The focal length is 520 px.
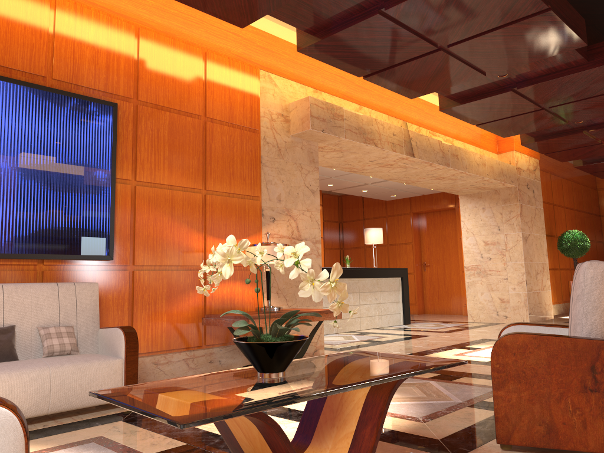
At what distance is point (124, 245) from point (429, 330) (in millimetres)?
6310

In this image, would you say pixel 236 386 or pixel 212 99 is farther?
pixel 212 99

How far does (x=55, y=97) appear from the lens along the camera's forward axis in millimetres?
4458

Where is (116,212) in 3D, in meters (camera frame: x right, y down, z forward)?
(-1.70, 0.06, 4.78)

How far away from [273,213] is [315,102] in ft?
4.88

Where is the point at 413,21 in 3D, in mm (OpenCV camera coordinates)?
(1047, -1723, 4894)

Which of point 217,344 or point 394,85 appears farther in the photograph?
point 394,85

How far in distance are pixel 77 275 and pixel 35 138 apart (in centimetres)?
120

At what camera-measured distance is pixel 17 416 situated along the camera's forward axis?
1.43 meters

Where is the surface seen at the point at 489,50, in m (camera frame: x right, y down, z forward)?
(1.99, -1.65, 5.55)

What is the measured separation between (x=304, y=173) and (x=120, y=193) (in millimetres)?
2560

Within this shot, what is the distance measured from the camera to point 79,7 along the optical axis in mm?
4765

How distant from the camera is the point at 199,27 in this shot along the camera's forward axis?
5.76m

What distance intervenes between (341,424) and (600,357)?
1.31m

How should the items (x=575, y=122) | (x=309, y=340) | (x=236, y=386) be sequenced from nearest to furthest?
1. (x=236, y=386)
2. (x=309, y=340)
3. (x=575, y=122)

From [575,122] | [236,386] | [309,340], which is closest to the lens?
[236,386]

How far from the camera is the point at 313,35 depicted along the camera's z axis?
531cm

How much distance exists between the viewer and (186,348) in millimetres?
5153

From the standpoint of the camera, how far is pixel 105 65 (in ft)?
16.0

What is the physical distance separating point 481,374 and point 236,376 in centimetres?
335

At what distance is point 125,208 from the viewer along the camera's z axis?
4.85 m

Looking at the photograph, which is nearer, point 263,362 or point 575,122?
point 263,362

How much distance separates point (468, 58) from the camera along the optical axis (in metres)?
5.73
